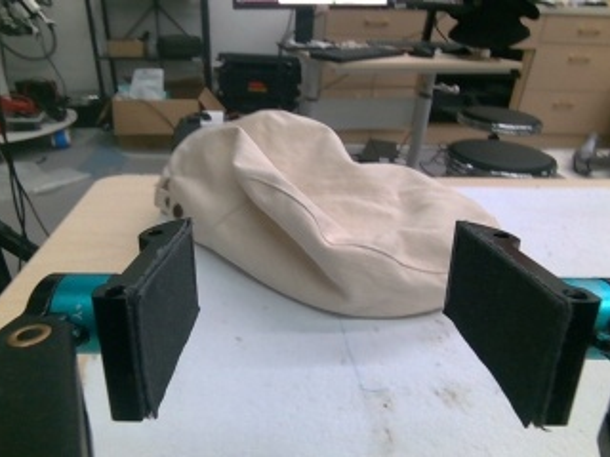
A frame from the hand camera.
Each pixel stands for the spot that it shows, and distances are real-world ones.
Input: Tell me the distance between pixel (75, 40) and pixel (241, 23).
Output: ~1.13 meters.
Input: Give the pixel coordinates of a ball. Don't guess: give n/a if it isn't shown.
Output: n/a
